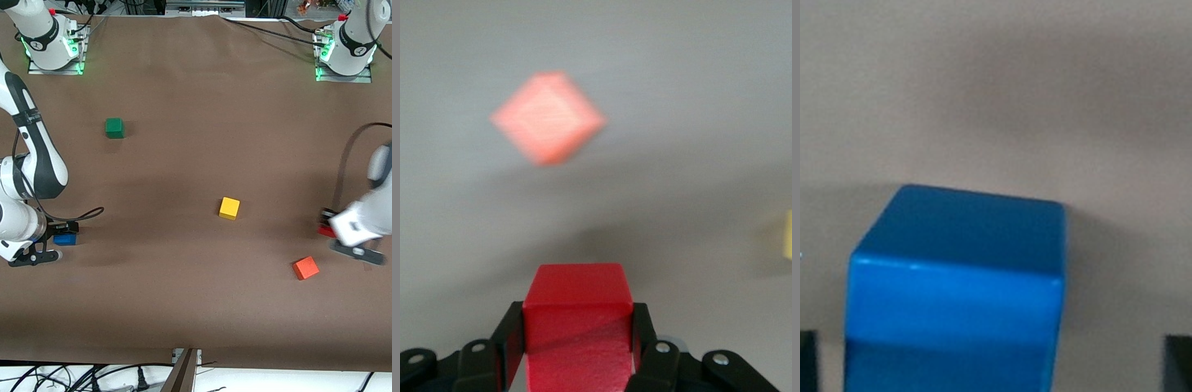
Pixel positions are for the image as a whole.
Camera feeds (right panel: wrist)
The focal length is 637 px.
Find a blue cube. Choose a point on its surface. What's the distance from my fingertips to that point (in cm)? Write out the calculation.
Where the fingertips would meet: at (996, 354), depth ~ 16.4 cm
Blue cube: at (951, 318), depth ~ 14.0 cm
Forward = object depth - fingertip depth = 14.0 - 16.4 = -2.4 cm
Right of the fingertips ~ -0.8 cm
Down from the fingertips ~ -1.7 cm
Distance = sqrt(forward**2 + right**2 + down**2) = sqrt((-2.4)**2 + (-0.8)**2 + (-1.7)**2) = 3.0 cm
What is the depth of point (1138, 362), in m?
0.20
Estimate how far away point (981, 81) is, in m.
0.18
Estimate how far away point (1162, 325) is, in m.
0.19
